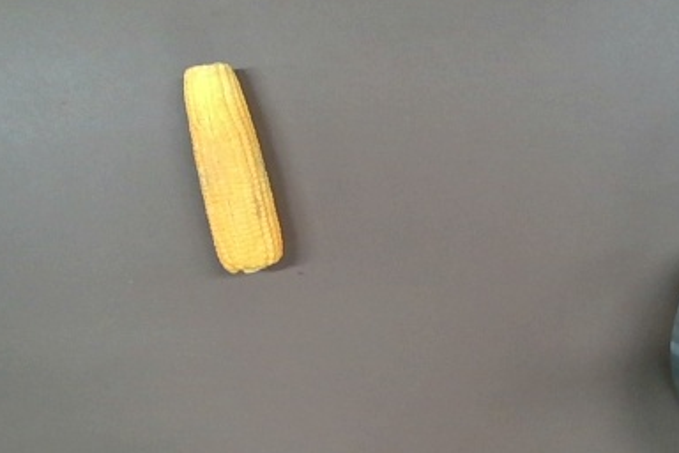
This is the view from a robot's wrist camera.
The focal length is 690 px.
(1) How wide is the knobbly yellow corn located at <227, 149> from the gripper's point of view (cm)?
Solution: About 4.8 centimeters.
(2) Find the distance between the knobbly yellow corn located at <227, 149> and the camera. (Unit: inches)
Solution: About 19.6 inches.
